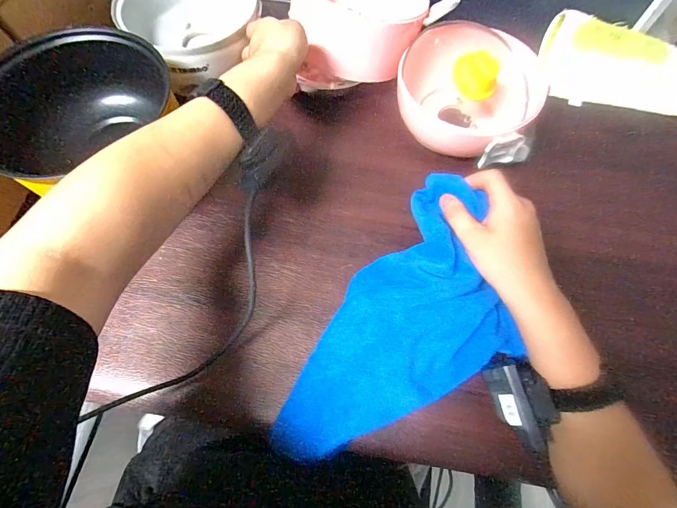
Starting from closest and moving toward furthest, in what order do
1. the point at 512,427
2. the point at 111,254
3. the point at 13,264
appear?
the point at 13,264 → the point at 111,254 → the point at 512,427

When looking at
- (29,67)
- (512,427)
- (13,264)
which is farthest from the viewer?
(29,67)

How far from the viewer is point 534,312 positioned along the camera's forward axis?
0.295 metres

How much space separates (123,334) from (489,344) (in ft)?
1.215

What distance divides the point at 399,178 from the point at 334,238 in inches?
4.47

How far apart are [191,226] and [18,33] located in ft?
0.896

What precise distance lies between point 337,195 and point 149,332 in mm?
254

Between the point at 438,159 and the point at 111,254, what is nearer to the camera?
the point at 111,254

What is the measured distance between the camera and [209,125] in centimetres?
27.6

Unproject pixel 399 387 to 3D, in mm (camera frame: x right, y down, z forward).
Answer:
(55, 122, 318)

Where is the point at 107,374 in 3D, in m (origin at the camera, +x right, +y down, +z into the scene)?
(-0.227, 0.119, 0.343)

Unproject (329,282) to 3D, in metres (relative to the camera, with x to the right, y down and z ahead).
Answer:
(-0.009, 0.031, 0.379)

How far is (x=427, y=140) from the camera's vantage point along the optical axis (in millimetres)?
423

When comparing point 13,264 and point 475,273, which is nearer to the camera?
point 13,264

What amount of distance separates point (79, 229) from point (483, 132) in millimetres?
382

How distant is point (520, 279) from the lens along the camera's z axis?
300 mm

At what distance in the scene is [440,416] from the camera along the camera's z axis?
12.79 inches

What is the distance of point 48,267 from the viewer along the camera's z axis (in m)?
0.207

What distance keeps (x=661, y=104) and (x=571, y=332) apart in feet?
1.396

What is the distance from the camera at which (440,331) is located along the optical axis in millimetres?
326

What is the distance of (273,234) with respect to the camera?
1.305 ft

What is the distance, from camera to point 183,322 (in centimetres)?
36.5

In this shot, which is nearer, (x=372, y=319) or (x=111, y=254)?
(x=111, y=254)
